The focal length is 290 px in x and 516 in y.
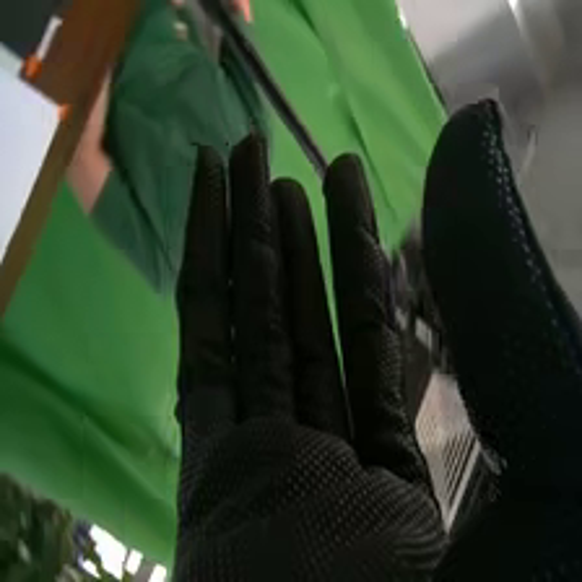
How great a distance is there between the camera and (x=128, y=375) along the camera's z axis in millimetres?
1237

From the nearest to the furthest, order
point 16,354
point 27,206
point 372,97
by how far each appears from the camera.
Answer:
point 27,206 → point 16,354 → point 372,97

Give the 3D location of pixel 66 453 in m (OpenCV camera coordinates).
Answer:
(-0.897, 0.364, 1.145)

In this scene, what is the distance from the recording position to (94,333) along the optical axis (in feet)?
3.850

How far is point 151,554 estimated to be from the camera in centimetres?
128.3

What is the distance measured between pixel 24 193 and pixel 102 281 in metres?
1.005

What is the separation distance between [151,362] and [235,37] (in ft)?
3.529

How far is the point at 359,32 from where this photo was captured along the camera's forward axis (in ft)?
4.462

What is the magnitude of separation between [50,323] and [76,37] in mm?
1114

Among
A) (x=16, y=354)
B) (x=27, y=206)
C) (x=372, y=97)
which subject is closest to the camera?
(x=27, y=206)

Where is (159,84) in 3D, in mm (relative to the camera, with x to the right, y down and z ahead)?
(-350, -301, 762)

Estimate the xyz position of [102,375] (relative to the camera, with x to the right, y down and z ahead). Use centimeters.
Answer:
(-78.9, 20.0, 120.2)

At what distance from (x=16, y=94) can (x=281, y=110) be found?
0.976 ft

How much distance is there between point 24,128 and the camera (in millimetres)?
256

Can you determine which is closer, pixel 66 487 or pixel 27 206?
pixel 27 206

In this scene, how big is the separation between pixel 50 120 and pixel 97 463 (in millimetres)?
1194

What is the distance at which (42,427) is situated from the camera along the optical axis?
43.64 inches

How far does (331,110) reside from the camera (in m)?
1.373

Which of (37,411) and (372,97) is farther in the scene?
(372,97)

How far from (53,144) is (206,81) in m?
0.565

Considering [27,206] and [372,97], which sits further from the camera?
[372,97]

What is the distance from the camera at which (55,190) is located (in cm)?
34.2

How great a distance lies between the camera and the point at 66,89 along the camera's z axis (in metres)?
0.290
